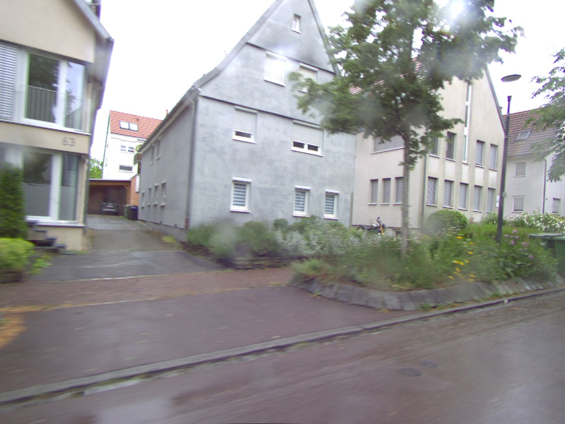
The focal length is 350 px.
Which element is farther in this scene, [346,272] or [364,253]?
[364,253]

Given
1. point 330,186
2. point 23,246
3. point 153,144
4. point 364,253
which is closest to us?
point 364,253

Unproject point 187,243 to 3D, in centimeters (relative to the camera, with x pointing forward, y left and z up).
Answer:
(1144, 317, -101)

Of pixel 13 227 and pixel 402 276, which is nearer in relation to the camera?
pixel 402 276

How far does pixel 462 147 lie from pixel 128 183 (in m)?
28.1

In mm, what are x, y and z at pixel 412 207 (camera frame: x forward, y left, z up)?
(20110, -7305, 255)

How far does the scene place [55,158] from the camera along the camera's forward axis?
10186mm

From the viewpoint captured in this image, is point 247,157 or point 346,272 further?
point 247,157

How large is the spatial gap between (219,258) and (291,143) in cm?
704

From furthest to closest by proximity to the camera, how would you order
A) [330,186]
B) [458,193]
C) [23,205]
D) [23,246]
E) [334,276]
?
[458,193] > [330,186] > [23,205] > [23,246] > [334,276]

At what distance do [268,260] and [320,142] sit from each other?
25.9 feet

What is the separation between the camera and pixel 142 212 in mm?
22970

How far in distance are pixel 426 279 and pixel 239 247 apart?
470 centimetres

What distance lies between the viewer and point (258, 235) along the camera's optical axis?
9.42m

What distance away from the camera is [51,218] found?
10.1 m

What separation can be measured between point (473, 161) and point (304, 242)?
1770 centimetres

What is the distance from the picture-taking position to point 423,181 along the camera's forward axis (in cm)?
2008

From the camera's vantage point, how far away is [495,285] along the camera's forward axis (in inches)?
286

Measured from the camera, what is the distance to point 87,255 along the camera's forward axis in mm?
9295

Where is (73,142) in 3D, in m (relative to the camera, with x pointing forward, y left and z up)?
(10.25, 6.35, 2.02)

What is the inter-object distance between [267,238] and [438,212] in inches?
504

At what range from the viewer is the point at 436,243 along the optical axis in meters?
7.70

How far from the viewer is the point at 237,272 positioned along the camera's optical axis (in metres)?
8.31
